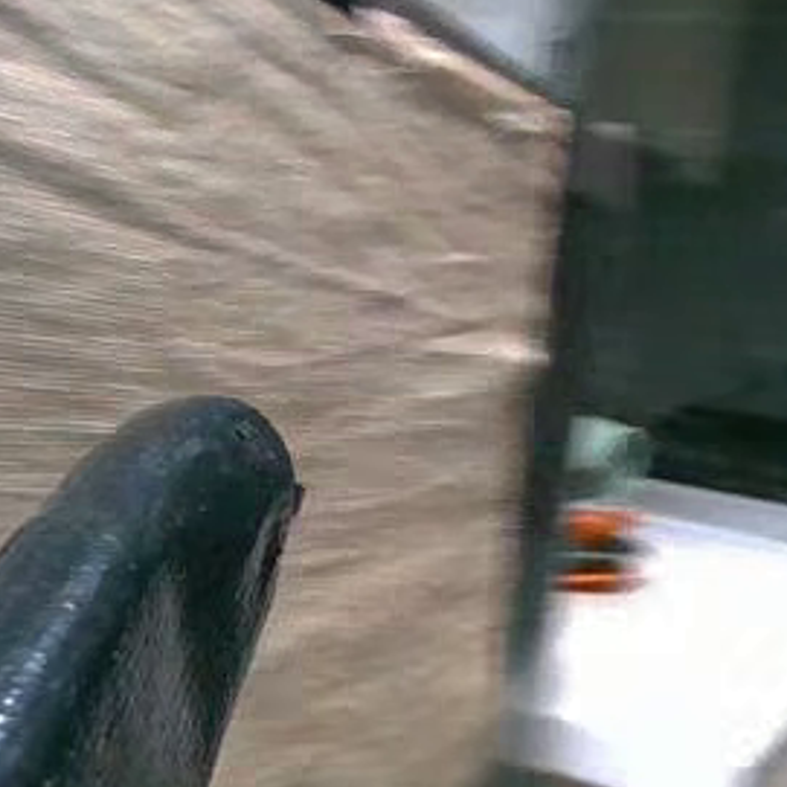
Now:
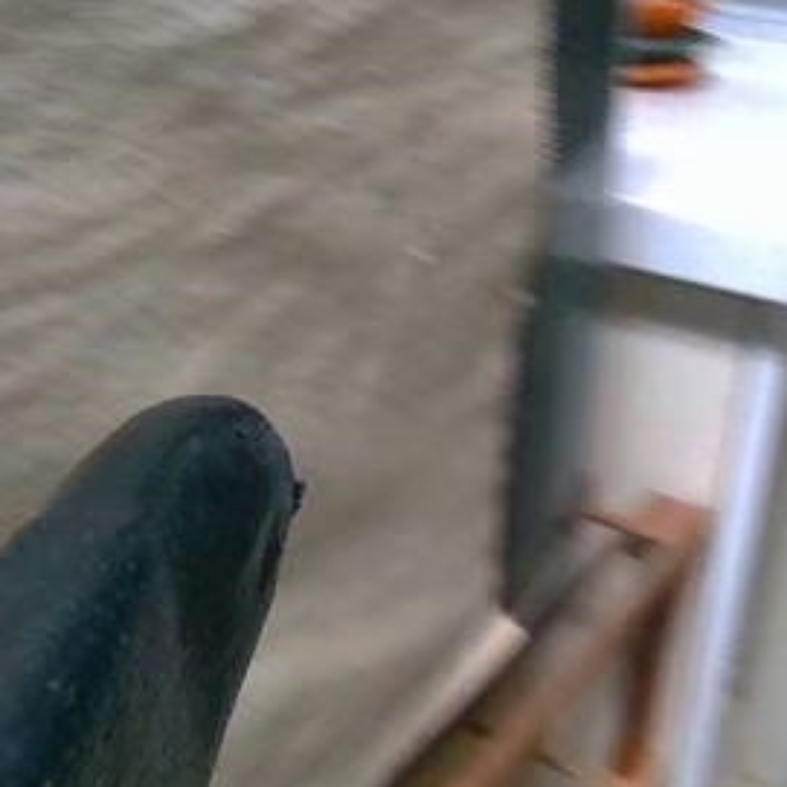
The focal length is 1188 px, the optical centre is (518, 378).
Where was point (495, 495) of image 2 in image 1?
out of view
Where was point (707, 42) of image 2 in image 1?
[634, 550]
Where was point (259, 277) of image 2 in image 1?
out of view
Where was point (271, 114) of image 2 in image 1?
[301, 693]
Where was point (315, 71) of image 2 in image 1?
[334, 658]
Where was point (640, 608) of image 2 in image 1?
out of view
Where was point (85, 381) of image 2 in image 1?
out of view
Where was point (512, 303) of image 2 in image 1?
out of view
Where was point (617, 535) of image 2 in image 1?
out of view
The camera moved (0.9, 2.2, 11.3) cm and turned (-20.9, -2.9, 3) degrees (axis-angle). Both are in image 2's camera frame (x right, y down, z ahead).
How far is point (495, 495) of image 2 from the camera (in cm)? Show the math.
Match in image 1: out of view, so can't triangulate
Depth ≈ 41.9 cm
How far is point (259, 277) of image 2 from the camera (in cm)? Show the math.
Match in image 1: out of view, so can't triangulate
Depth ≈ 27.3 cm
